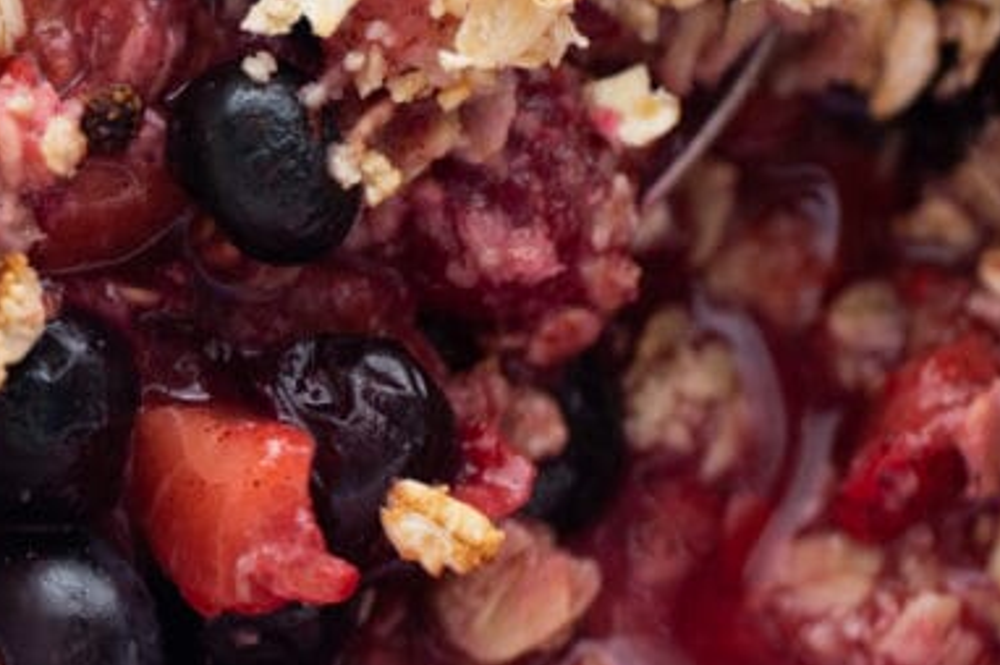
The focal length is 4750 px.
Q1. How wide do my fingers need to spread to hold the strawberry at pixel 231,511?
A1. 1.2 cm

Q2. The strawberry at pixel 231,511 — depth?
A2. 30.0 cm

